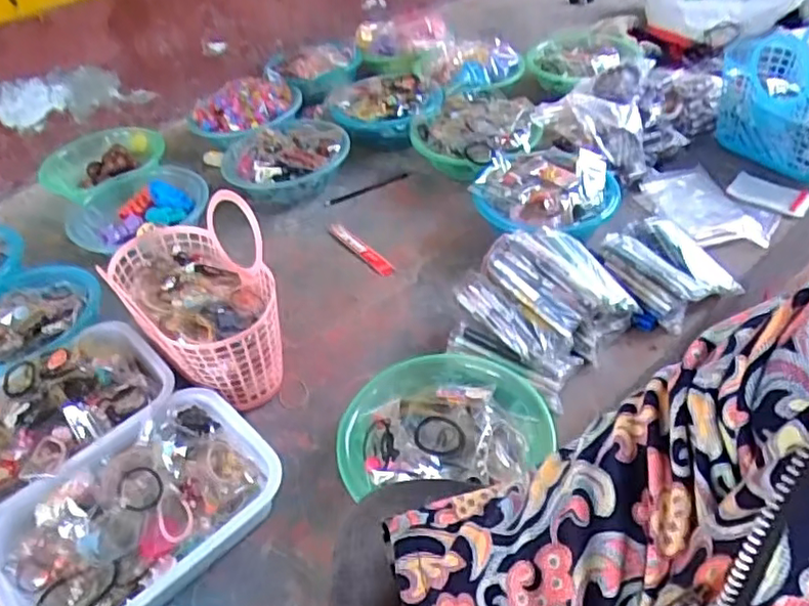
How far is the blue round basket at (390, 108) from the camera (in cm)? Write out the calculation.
Endpoints: (324, 110), (442, 100)
True size ≈ 24.4 cm
Size in pixels = √((442 − 324)² + (110 − 100)²) = 118 px
Focal length ≈ 650 px
Depth = focal length × true size / size in pixels = 650 × 24.4 / 118 = 134.4 cm
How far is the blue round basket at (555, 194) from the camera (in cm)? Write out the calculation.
Endpoints: (470, 186), (621, 200)
True size ≈ 24.5 cm
Size in pixels = √((621 − 470)² + (200 − 186)²) = 152 px
Depth = focal length × true size / size in pixels = 650 × 24.5 / 152 = 104.8 cm
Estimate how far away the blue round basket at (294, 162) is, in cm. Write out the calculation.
Endpoints: (222, 176), (351, 140)
True size ≈ 26.1 cm
Size in pixels = √((351 − 222)² + (176 − 140)²) = 134 px
Depth = focal length × true size / size in pixels = 650 × 26.1 / 134 = 126.6 cm
